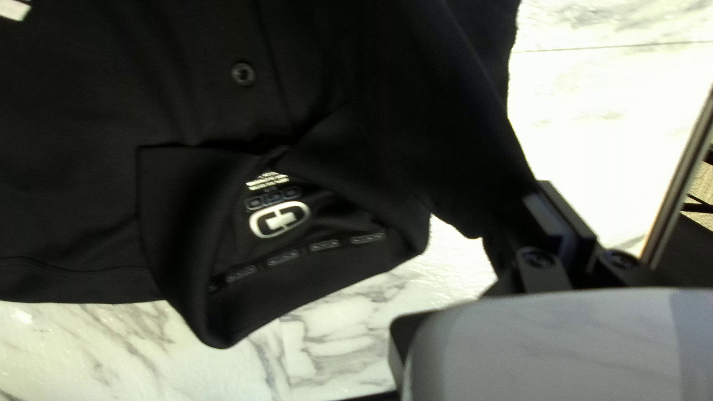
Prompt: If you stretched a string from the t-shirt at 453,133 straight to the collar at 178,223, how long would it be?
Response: 176 millimeters

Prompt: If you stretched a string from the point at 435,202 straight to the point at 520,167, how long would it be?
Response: 40 millimeters

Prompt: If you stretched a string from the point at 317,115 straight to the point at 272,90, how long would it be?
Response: 28 millimeters

